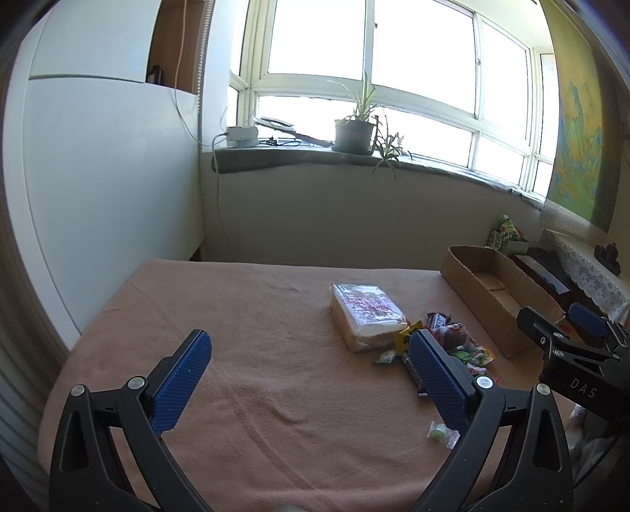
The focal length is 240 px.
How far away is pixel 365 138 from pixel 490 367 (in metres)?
0.709

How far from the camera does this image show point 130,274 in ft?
1.317

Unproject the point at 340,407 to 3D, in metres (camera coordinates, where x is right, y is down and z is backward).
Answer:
(0.031, 0.151, -0.218)

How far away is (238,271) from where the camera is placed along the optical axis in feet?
1.409

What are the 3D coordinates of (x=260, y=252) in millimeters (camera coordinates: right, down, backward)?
(-181, -34, -857)

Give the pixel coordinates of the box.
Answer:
[495, 290]

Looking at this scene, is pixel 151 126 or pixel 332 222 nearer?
pixel 151 126

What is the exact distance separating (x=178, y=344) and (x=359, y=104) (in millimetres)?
837

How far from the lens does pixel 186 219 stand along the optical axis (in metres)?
0.664

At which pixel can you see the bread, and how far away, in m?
[366,315], 0.293 m

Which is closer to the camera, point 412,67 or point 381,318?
point 381,318

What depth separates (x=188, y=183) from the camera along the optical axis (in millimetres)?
643

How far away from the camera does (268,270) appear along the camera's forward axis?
440mm

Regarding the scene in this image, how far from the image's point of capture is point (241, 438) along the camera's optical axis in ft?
0.583

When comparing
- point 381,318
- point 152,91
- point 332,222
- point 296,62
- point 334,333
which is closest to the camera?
point 381,318

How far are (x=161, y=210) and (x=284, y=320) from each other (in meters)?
0.435

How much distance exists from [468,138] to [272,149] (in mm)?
1542

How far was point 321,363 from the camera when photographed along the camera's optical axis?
27.3cm

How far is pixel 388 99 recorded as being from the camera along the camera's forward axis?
48.08 inches
